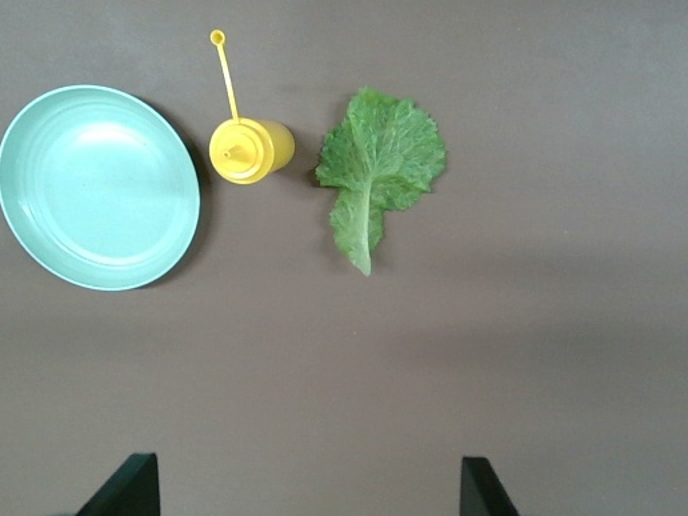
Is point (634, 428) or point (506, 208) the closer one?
point (506, 208)

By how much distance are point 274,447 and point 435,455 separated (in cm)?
18.9

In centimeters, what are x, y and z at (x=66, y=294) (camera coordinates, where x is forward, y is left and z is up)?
(55.8, 30.1, -3.9)

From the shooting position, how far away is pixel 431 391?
57.2 centimetres

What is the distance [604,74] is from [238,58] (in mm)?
349

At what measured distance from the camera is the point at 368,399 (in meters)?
0.58

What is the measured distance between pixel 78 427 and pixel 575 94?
649 millimetres

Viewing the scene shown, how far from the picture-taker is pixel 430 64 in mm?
496

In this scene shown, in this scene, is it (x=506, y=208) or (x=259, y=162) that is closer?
(x=259, y=162)

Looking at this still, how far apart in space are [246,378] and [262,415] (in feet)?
0.16

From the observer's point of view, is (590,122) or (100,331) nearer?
(590,122)

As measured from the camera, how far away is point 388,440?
58.8 centimetres

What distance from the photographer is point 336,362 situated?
567 mm

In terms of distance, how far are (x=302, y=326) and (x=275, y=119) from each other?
0.708 ft

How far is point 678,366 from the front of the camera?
0.56 meters

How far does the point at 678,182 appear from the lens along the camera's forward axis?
513mm

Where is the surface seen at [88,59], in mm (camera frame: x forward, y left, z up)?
(503, 245, 191)

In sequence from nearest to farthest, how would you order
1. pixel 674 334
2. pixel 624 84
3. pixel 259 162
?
pixel 259 162
pixel 624 84
pixel 674 334

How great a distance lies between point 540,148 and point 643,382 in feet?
0.94

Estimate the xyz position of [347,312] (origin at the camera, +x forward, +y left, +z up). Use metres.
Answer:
(0.554, -0.004, -0.059)

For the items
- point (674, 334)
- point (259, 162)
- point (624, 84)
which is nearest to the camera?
point (259, 162)

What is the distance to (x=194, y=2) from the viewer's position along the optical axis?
489 mm

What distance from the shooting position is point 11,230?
0.51 m
